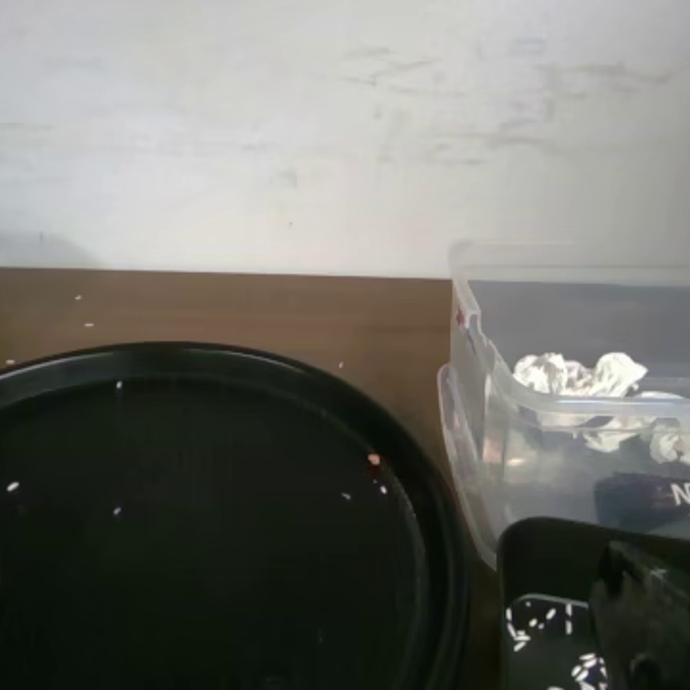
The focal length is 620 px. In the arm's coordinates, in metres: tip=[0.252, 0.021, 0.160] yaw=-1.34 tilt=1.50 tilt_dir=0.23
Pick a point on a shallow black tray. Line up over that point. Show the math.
Shallow black tray: pixel (140, 499)
Spot straight below the gripper: below the picture
Error right in the picture ≈ -0.090 m
Error up in the picture ≈ 0.197 m
Picture right, in the arm's axes = (cos(yaw), sin(yaw)) = (cos(-1.34), sin(-1.34)) = (0.229, -0.973)
Picture up, in the arm's axes = (-sin(yaw), cos(yaw)) = (0.973, 0.229)
Move = error right · picture right + error up · picture up = -0.090 · (0.229, -0.973) + 0.197 · (0.973, 0.229) = (0.171, 0.133) m
Goal = tip + move = (0.252, 0.021) + (0.171, 0.133) = (0.423, 0.154) m
Distance to move = √(0.171² + 0.133²) = 0.217 m
Lined up before the move (within 0.02 m)? 0.217 ≥ 0.02, so no
